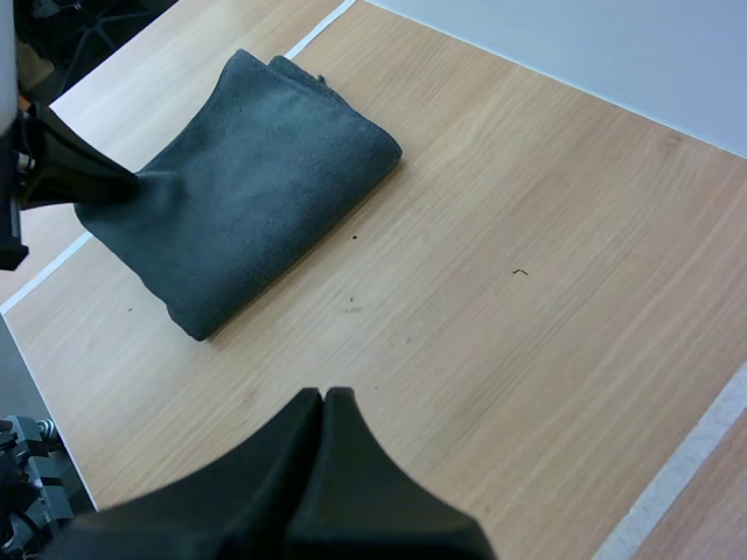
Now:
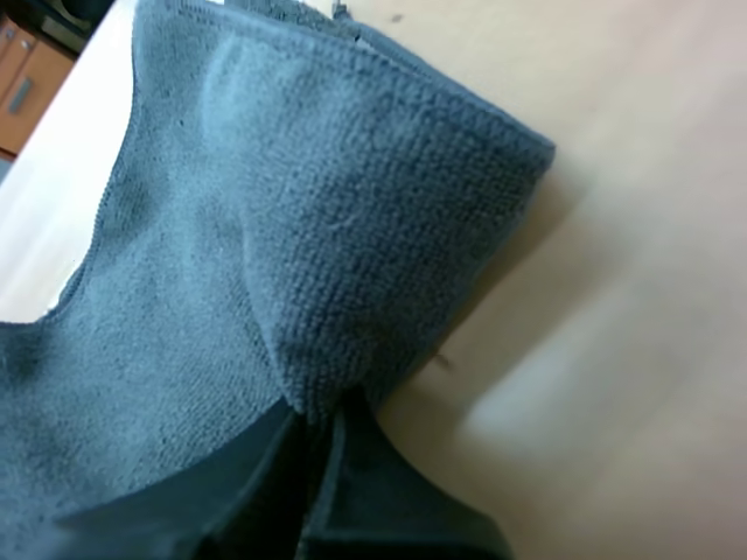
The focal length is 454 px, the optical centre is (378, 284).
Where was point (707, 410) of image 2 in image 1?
[451, 253]
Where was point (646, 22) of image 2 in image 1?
[447, 141]
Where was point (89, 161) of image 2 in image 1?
[122, 147]
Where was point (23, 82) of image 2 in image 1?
out of view
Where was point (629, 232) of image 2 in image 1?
[435, 205]
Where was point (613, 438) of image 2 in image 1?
[425, 263]
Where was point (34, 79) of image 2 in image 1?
out of view
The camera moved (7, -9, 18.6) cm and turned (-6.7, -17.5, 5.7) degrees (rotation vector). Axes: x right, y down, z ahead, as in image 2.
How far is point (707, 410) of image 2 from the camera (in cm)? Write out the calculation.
Same point in image 1: (451, 253)
Lens distortion: small
Without the rotation = (451, 253) rotated by (6.7, 17.5, -5.7) degrees = (601, 177)
Disparity in y = 177 − 410 = -233 px
Pixels from centre = 177 − 284 = -107 px
Depth = (focal length × move down − pixels from centre × move ahead) / disparity = (454 × (-9) − (-107) × 18.6) / (-233) = (-4086 − (-1990.2)) / (-233) = -2095.8 / (-233) = 9.0 cm
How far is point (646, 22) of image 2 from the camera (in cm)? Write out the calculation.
Same point in image 1: (447, 141)
Lens distortion: small
Without the rotation = (447, 141) rotated by (6.7, 17.5, -5.7) degrees = (588, 47)
Disparity in x = 588 − 646 = -58 px
Pixels from centre = 588 − 378 = 210 px
Depth = (focal length × move right − pixels from centre × move ahead) / disparity = (454 × 7 − 210 × 18.6) / (-58) = (3178 − 3906) / (-58) = -728 / (-58) = 12.6 cm
